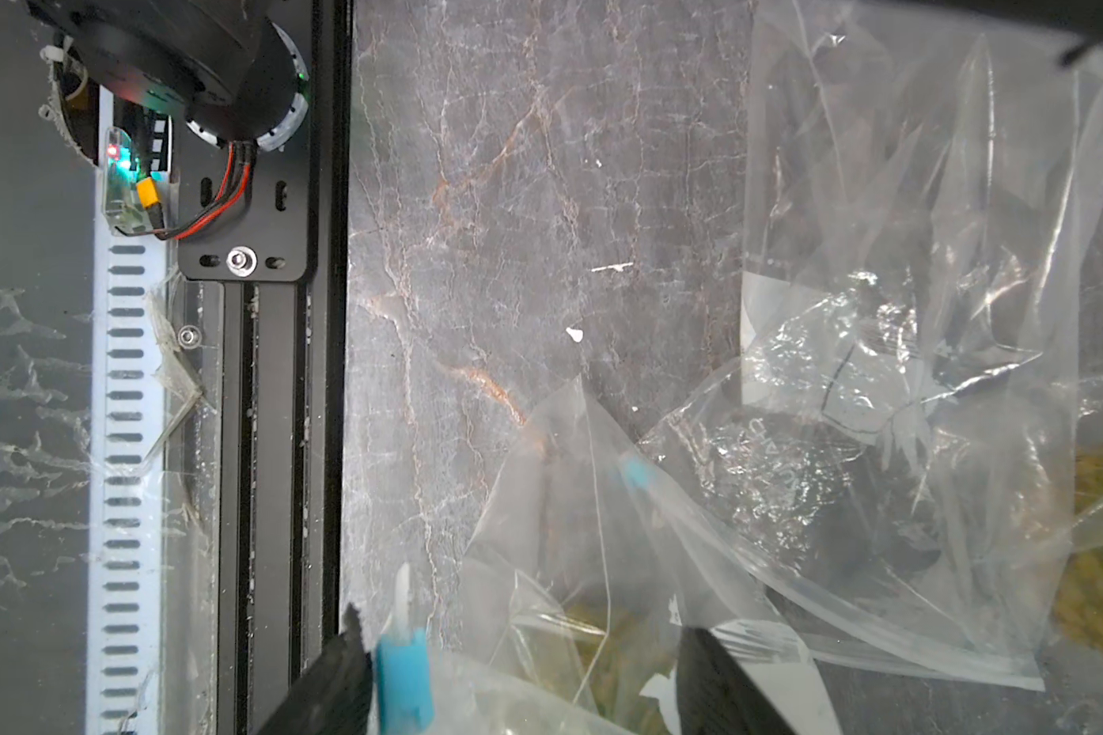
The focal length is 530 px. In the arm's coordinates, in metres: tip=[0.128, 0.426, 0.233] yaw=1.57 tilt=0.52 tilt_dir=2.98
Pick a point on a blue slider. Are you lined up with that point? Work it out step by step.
Blue slider: pixel (403, 681)
Going straight down, the gripper lands at: (493, 462)
Error right in the picture: about -0.023 m
Error up in the picture: about -0.005 m
Picture right, in the arm's axes = (cos(yaw), sin(yaw)) = (cos(1.57), sin(1.57)) = (0.001, 1.000)
Picture up, in the arm's axes = (-sin(yaw), cos(yaw)) = (-1.000, 0.001)
Move = error right * picture right + error up * picture up = -0.023 * (0.001, 1.000) + (-0.005) * (-1.000, 0.001) = (0.005, -0.023) m
New position = tip + move = (0.128, 0.426) + (0.005, -0.023) = (0.133, 0.403) m
Length of the move = sqrt(0.005^2 + (-0.023)^2) = 0.024 m
Lined up (within 0.02 m)? 0.024 >= 0.02, so no
